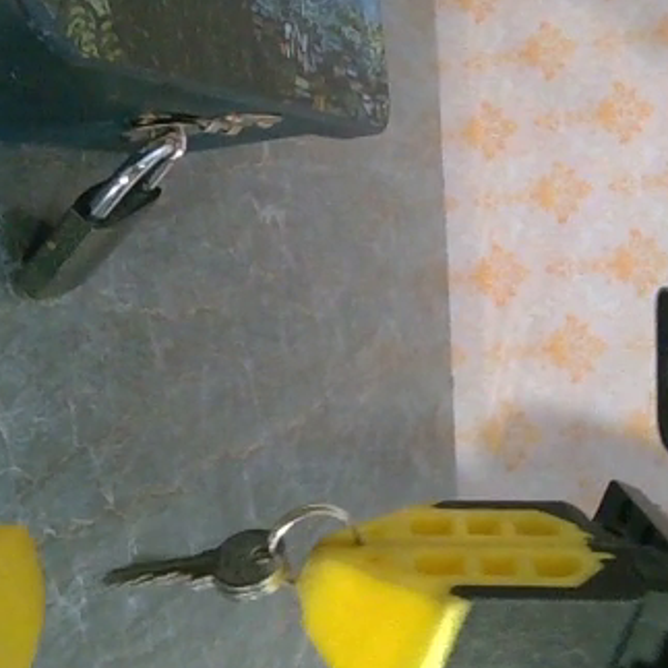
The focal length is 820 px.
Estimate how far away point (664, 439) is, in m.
0.200
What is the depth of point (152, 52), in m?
0.126
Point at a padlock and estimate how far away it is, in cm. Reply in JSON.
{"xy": [106, 214], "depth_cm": 18.6}
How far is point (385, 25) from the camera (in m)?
0.567
